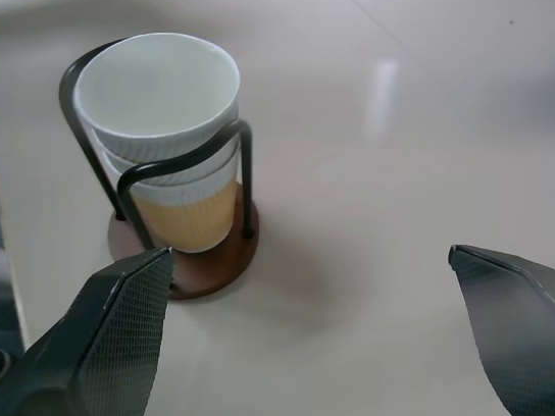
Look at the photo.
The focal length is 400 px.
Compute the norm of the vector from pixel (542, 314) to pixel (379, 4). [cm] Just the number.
48.3

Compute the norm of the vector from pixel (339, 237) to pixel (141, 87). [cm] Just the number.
17.4

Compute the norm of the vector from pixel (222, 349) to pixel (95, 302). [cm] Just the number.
19.3

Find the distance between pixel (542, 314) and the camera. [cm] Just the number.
6.9

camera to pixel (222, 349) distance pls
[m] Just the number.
0.247

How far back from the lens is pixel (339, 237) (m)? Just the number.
0.296

